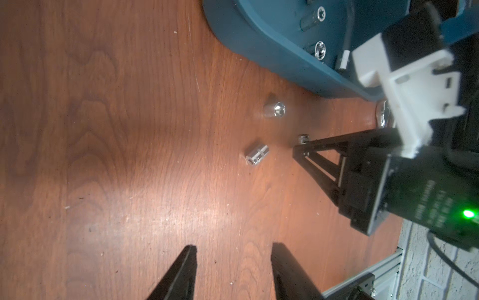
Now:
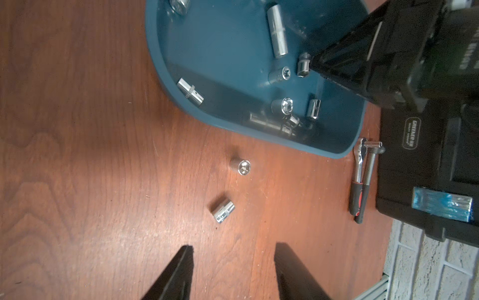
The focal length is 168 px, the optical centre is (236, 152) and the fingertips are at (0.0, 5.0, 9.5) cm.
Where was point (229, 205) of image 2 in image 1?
[264, 148]
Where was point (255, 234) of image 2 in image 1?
[283, 186]
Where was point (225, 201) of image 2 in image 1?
[259, 145]
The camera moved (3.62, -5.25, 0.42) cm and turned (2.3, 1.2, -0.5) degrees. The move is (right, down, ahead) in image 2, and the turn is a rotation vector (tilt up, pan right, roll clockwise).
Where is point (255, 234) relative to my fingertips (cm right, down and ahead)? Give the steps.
Same point in image 1: (283, 186)
Lens distortion: small, but non-square pixels can throw off triangulation
Depth ≈ 23.4 cm
Right of the camera ≈ 2.6 cm
Down from the camera ≈ 10.7 cm
From the fingertips = (right, down, depth) - fingertips = (2.6, 10.7, 23.4) - (0.0, 5.0, 9.5) = (2.6, 5.7, 13.9) cm
Between the fingers? no
